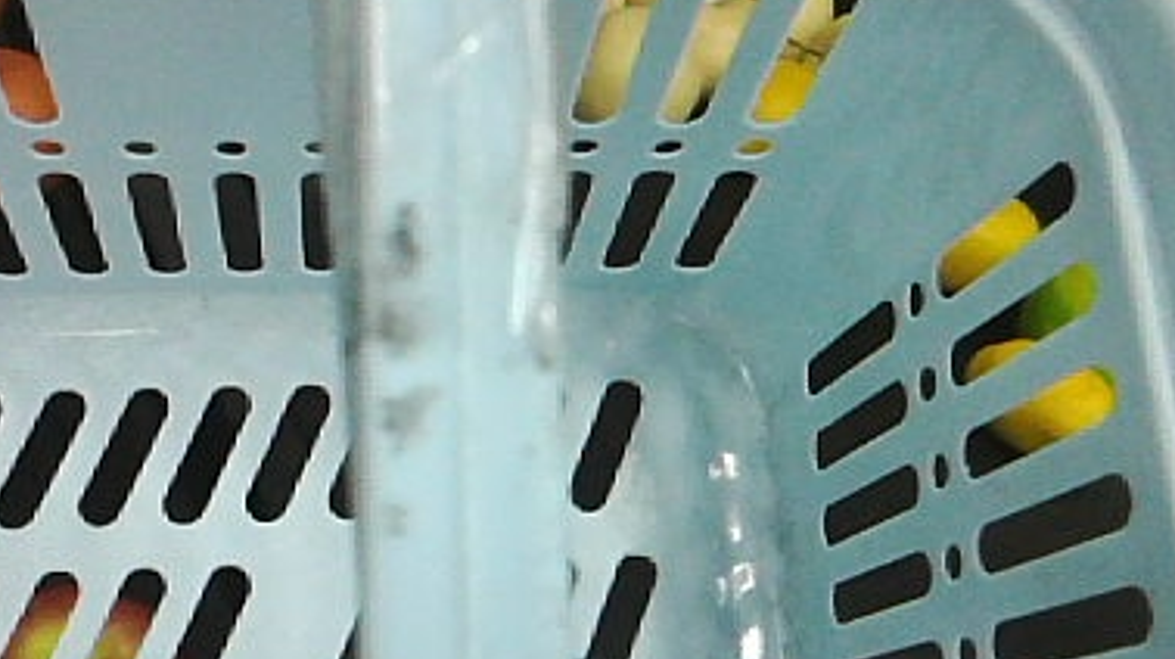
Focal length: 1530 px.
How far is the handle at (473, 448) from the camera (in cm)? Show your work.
Physical span ≈ 1.2 cm
Edges: (348, 454), (559, 445)
Span in the image = √((559 - 348)² + (454 - 445)²) = 211 px
Distance from the camera = focal length · physical span / span in the image = 1530 · 1.2 / 211 = 8.7 cm
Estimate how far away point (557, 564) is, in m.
0.09
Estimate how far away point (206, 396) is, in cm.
35.1
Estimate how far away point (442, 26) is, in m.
0.09
